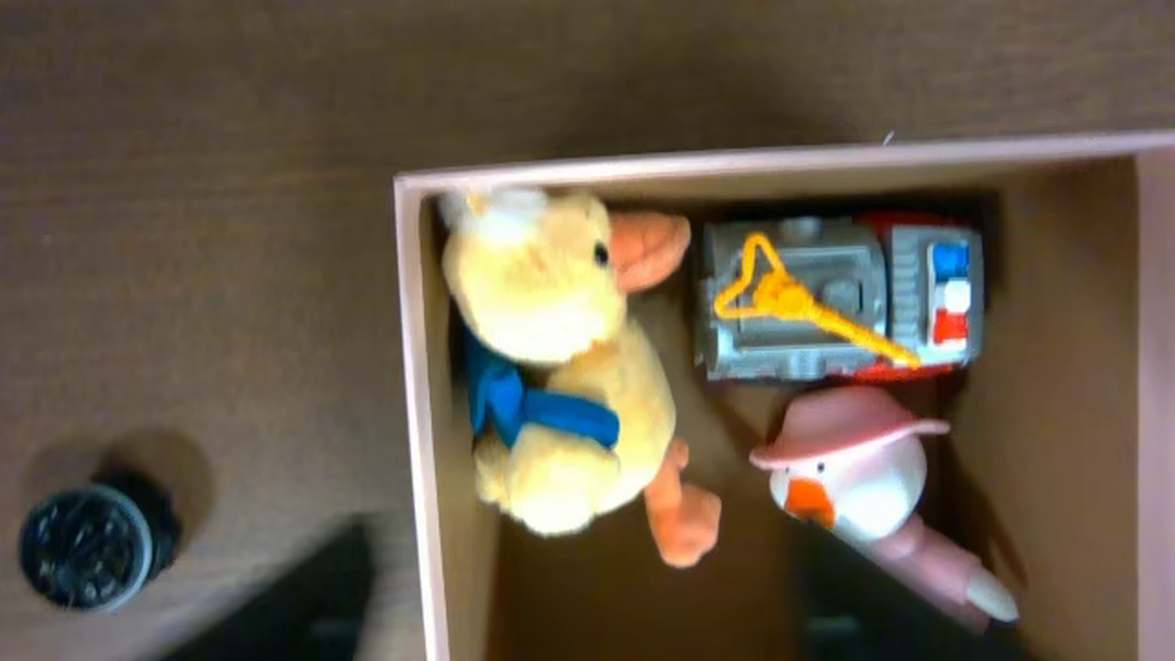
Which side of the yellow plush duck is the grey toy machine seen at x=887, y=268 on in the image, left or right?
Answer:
right
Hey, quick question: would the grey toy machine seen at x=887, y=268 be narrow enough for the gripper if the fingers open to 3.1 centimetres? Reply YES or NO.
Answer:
NO
